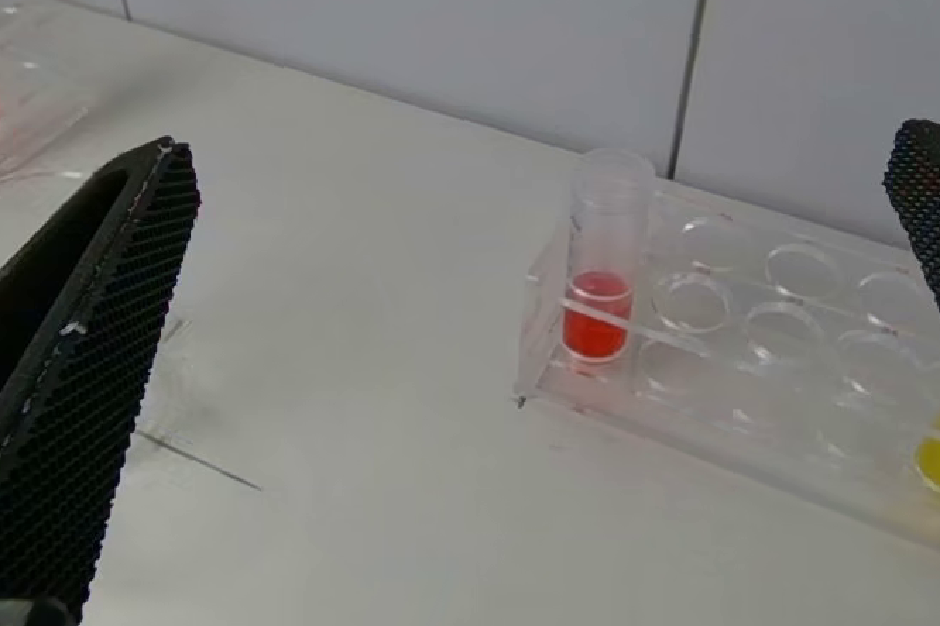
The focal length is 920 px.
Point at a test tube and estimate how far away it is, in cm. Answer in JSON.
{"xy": [611, 182], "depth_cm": 34.7}
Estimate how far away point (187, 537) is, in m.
0.357
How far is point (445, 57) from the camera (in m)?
0.553
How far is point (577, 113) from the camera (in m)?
0.534
